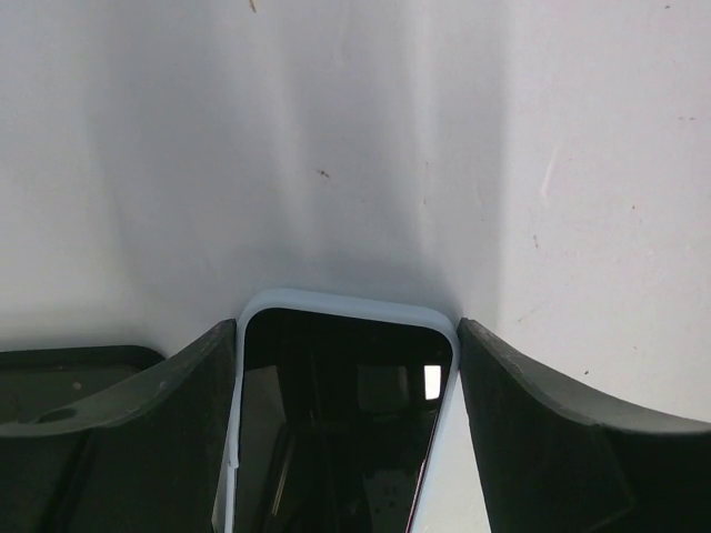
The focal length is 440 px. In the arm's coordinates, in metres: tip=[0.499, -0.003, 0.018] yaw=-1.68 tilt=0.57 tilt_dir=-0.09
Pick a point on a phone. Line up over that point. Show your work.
Phone: pixel (344, 388)
Where the gripper would land: (353, 321)
Gap right in the image ≈ -0.003 m
Gap up in the image ≈ -0.022 m
Image right, in the arm's axes = (cos(yaw), sin(yaw)) = (cos(-1.68), sin(-1.68)) = (-0.109, -0.994)
Image up, in the arm's axes = (-sin(yaw), cos(yaw)) = (0.994, -0.109)
Move = gap right · image right + gap up · image up = -0.003 · (-0.109, -0.994) + (-0.022) · (0.994, -0.109) = (-0.022, 0.005) m
New position = tip + move = (0.499, -0.003) + (-0.022, 0.005) = (0.477, 0.002) m
Distance to move = √((-0.022)² + 0.005²) = 0.023 m
Lined up before the move (within 0.02 m)? 0.023 ≥ 0.02, so no
